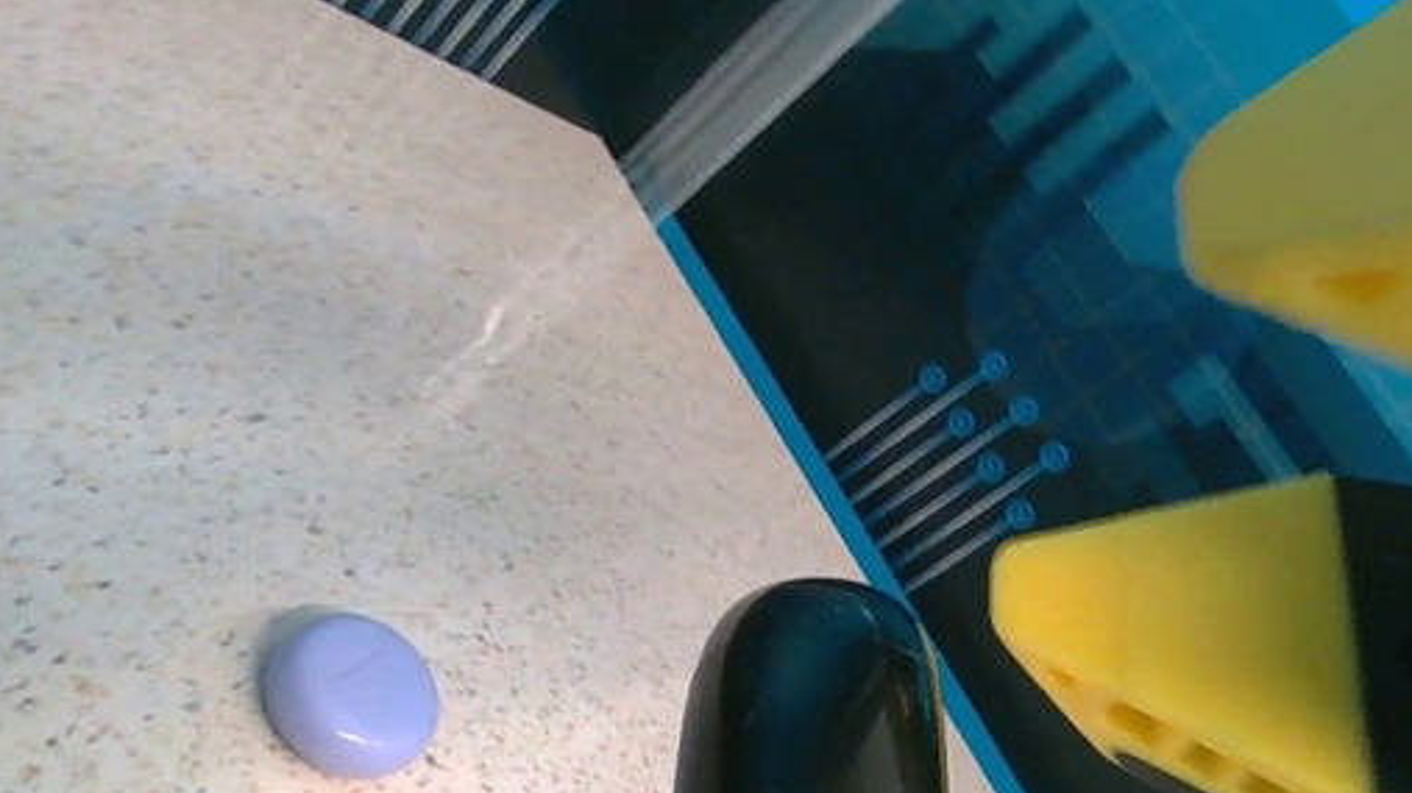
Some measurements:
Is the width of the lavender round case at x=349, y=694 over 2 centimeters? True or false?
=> True
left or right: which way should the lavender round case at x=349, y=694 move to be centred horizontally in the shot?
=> Right
